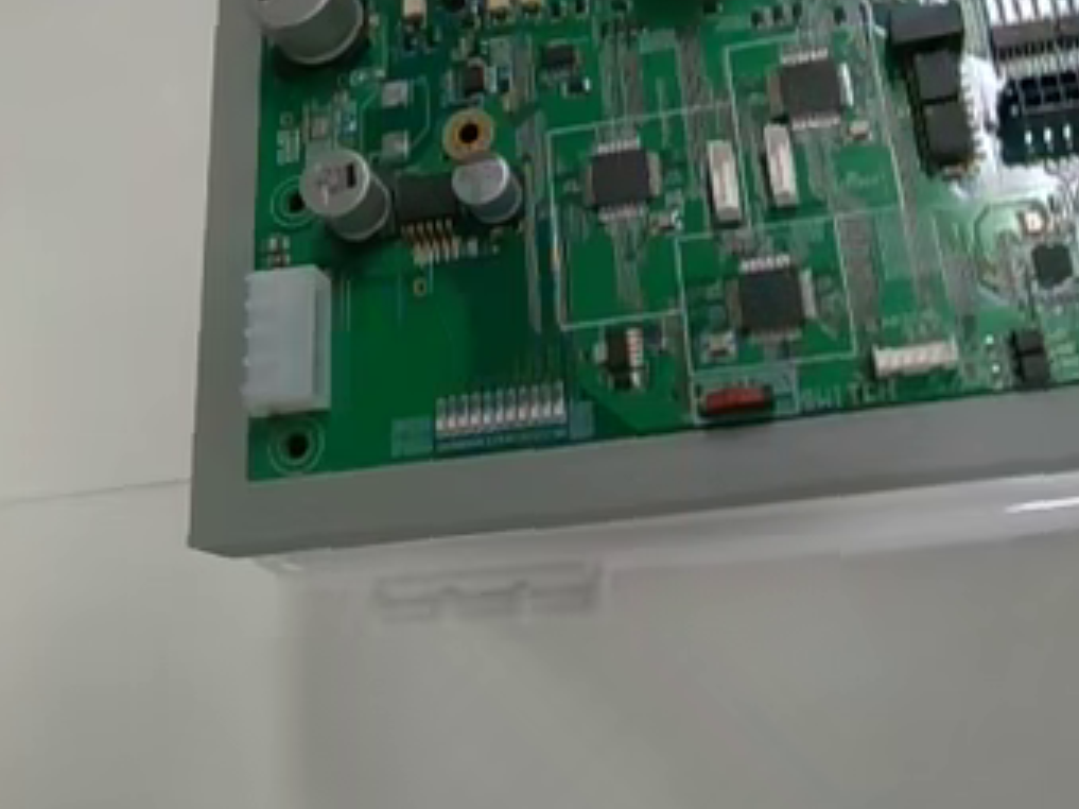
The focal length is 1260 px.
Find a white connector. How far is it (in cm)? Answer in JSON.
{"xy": [291, 316], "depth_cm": 20.8}
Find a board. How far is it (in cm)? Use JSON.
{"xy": [615, 281], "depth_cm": 20.6}
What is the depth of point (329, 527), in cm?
20.3
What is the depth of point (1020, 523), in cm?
24.0
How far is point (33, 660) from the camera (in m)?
0.370
